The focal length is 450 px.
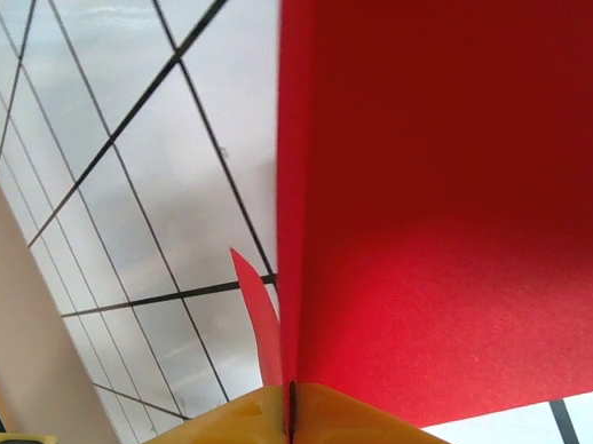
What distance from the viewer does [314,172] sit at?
0.134m

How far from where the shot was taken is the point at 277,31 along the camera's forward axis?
0.470 ft

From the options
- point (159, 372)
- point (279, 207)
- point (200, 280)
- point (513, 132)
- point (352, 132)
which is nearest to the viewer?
point (513, 132)

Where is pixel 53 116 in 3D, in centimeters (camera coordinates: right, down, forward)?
(-17.7, -7.7, 32.3)

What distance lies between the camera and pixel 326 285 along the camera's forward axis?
0.144 meters

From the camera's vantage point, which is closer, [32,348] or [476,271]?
[476,271]

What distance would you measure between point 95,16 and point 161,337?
20.9 cm

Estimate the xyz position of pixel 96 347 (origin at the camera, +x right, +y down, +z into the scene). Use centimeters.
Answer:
(-22.5, 14.1, 49.4)

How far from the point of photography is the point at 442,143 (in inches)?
4.42

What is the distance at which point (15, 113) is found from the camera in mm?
398

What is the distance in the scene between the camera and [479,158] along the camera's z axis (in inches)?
4.26

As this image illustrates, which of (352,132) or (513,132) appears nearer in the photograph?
(513,132)

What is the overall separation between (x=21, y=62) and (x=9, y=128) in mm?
125

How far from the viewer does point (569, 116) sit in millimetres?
94

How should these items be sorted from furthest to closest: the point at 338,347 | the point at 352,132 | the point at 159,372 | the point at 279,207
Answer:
1. the point at 159,372
2. the point at 279,207
3. the point at 338,347
4. the point at 352,132

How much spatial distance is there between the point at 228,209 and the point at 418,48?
11.3cm

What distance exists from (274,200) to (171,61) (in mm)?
76

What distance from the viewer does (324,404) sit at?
0.078 metres

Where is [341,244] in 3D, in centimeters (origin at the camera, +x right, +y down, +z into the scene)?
(1.4, 0.7, 13.7)

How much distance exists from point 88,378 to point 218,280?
50.3 centimetres

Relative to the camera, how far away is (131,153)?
0.820ft

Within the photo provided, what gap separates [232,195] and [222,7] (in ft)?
0.234

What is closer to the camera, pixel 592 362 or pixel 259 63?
pixel 592 362
